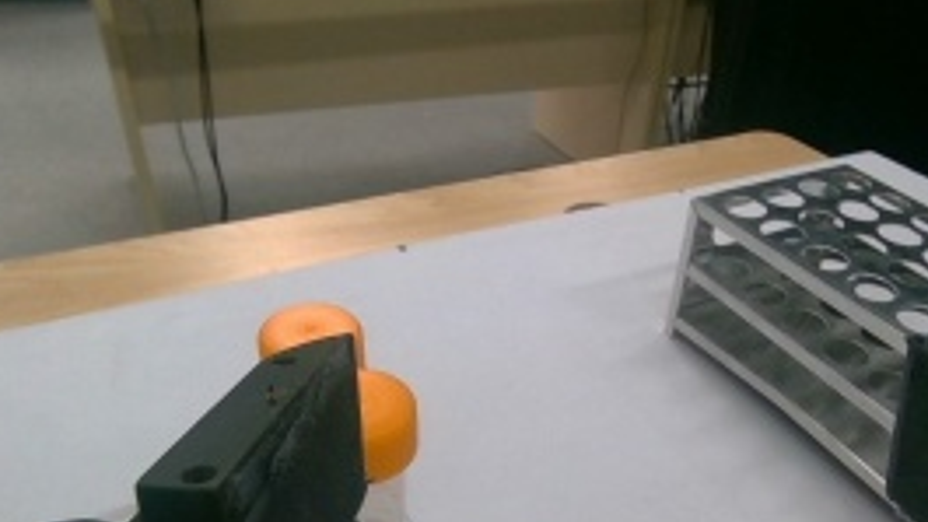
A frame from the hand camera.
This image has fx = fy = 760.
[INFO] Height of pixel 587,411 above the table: 0.0 inches
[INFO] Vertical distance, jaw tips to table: 5.7 inches
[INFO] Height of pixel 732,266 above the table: 1.8 inches
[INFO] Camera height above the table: 8.4 inches
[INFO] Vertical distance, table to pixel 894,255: 2.9 inches
